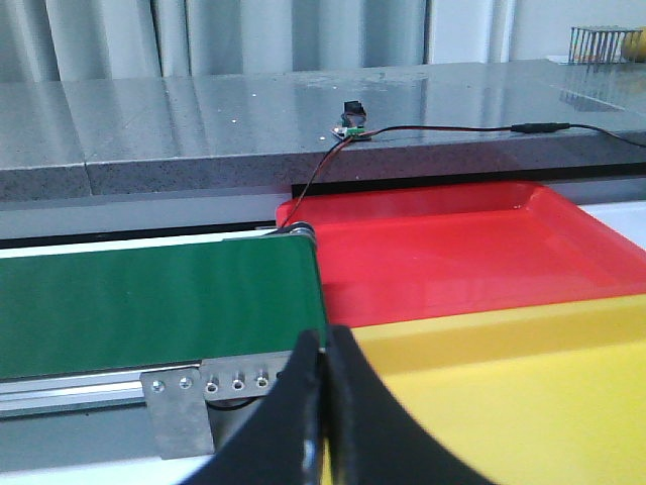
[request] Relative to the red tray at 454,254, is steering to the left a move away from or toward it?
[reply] away from
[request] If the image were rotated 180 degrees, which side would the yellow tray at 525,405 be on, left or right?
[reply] left
